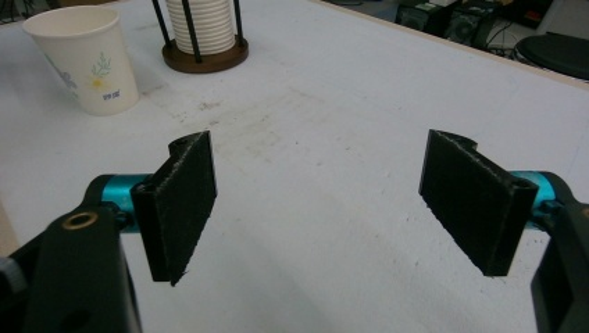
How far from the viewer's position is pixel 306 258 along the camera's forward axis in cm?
18.8

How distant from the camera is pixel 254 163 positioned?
247 mm

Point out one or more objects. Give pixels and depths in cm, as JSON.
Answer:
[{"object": "holder", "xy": [206, 60], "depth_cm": 35.1}, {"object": "cup", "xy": [85, 58], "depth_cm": 25.2}]

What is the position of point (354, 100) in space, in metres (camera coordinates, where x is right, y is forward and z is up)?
(0.064, 0.318, 0.069)

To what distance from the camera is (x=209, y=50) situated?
1.173ft

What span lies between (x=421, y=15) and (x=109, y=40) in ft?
5.207

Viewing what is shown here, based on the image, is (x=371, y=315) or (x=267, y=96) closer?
(x=371, y=315)

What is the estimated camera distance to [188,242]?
0.291 feet

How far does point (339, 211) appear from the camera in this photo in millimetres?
214

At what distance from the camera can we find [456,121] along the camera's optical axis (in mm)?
294

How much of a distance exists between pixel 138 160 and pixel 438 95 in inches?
12.02

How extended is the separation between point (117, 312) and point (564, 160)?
336mm

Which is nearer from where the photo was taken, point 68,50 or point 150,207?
point 150,207

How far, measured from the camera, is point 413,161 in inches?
9.95

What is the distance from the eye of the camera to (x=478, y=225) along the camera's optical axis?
0.082 m

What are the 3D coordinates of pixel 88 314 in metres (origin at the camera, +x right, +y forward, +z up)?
(-0.032, 0.047, -0.023)

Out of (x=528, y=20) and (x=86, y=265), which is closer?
(x=86, y=265)

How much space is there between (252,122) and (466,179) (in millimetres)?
222
